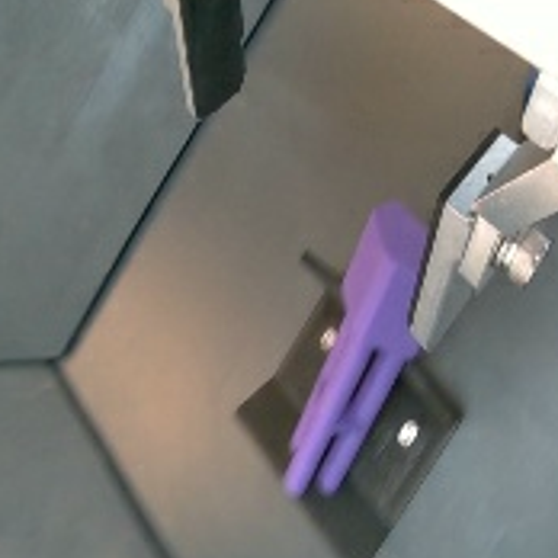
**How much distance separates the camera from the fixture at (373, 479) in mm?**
I'd estimate 351 mm.

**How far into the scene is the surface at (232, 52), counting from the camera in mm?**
Roughly 153 mm.

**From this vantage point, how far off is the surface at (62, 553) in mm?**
It's 396 mm away.

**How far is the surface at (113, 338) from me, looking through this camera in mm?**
Estimated at 460 mm.

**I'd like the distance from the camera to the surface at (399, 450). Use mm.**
I'd say 346 mm.

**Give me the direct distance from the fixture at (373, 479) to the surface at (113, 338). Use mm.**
Just about 253 mm.

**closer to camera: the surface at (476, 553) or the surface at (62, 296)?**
the surface at (476, 553)

